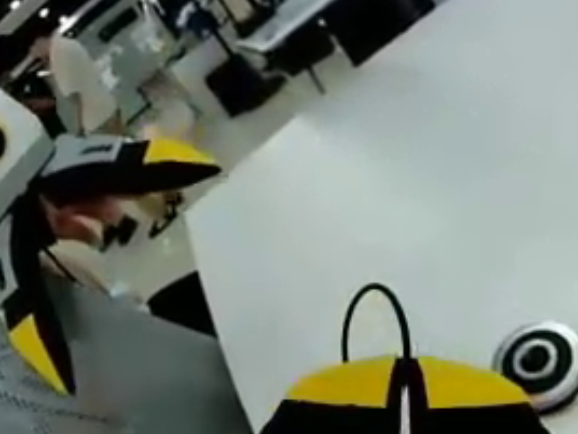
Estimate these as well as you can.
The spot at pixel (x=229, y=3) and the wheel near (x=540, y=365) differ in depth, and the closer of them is the wheel near (x=540, y=365).
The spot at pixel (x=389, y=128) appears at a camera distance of 16.8 inches.
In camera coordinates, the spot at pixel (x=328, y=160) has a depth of 18.1 inches.
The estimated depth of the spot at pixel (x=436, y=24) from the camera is 22.4 inches.
